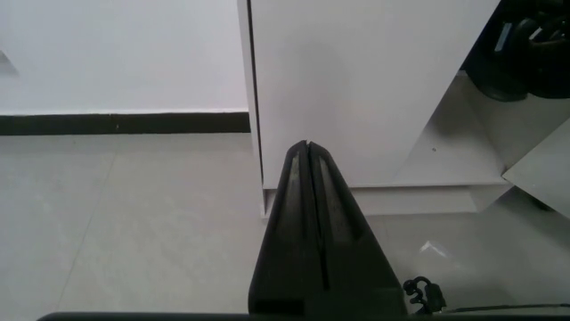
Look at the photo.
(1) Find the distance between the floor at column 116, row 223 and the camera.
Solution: Close to 26.7 in.
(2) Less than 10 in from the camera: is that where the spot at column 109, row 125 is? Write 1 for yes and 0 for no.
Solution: 0
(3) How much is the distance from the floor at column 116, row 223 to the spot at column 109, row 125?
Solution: Straight line: 10.8 in.
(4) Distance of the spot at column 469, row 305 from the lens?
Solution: It's 23.3 in away.
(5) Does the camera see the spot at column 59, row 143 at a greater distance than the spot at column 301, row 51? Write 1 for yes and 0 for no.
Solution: 1
